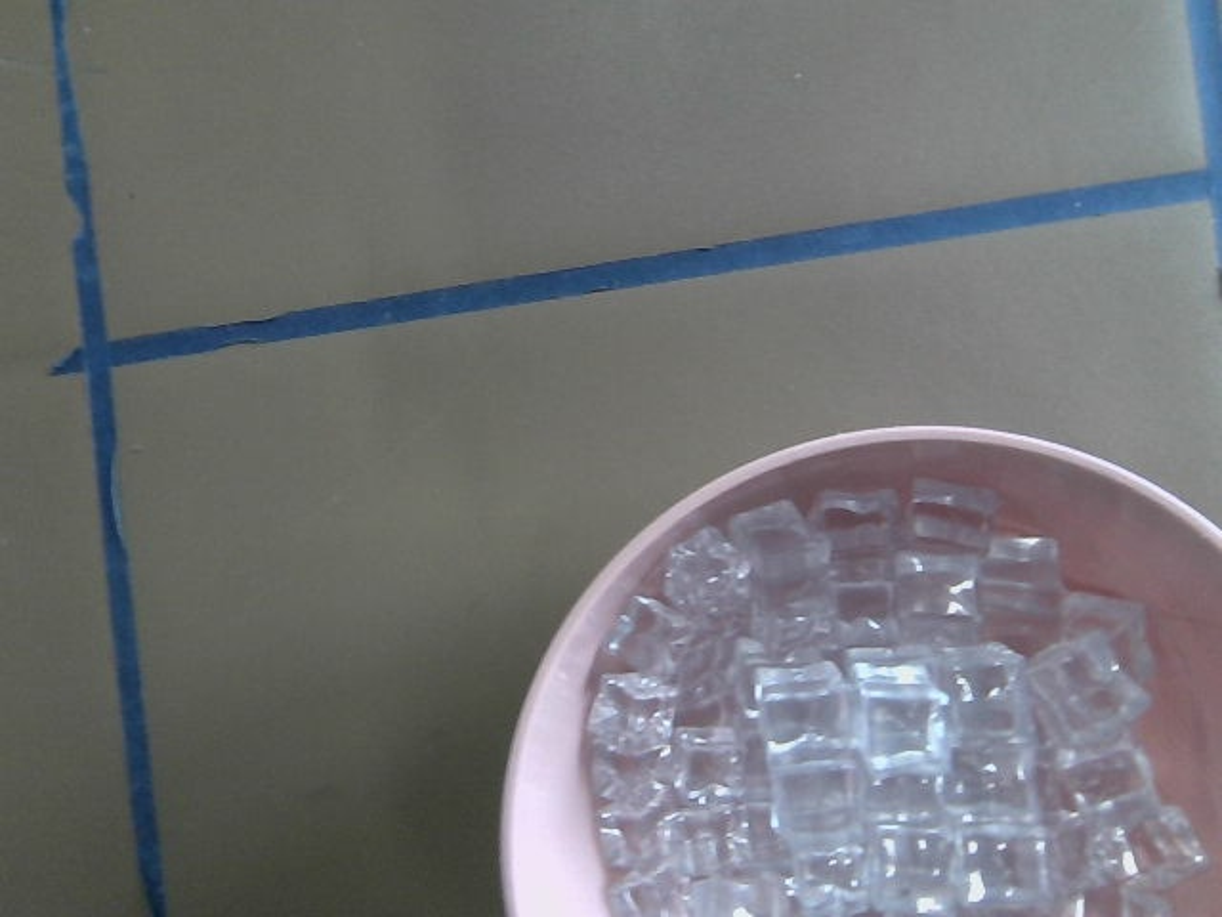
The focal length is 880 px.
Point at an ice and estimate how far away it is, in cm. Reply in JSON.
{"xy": [631, 721], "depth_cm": 26.3}
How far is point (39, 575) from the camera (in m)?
0.338
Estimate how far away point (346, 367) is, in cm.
32.6
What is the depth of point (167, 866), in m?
0.332
